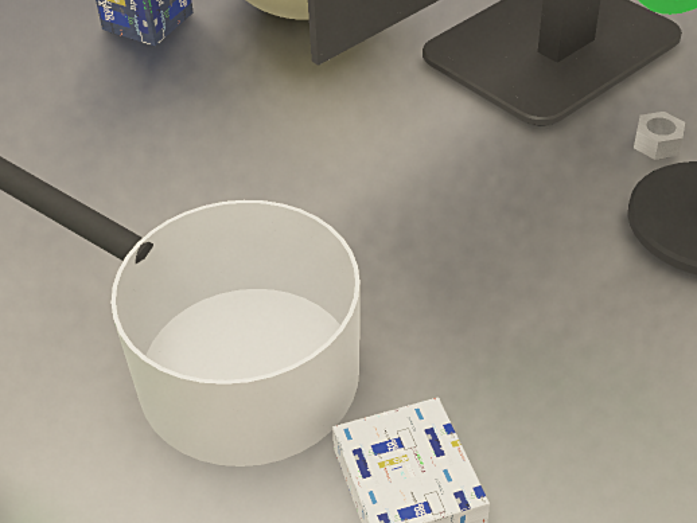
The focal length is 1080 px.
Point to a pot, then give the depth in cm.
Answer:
[221,317], 84.0 cm

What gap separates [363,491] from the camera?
0.703 meters

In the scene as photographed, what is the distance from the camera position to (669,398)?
78.1 cm

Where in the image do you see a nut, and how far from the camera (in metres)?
[659, 135], 0.980 metres

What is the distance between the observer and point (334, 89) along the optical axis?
41.17 inches

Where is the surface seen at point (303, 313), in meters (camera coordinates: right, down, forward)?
(-0.035, 0.041, 0.840)

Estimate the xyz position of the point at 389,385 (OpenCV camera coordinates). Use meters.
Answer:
(0.030, 0.090, 0.796)

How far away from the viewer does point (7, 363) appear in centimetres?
81.9

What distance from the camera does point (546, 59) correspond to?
3.447ft

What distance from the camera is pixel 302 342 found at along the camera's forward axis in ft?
2.693

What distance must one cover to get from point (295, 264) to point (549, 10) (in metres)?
0.381

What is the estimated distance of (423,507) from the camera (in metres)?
0.694

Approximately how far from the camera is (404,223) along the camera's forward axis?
91.2 cm
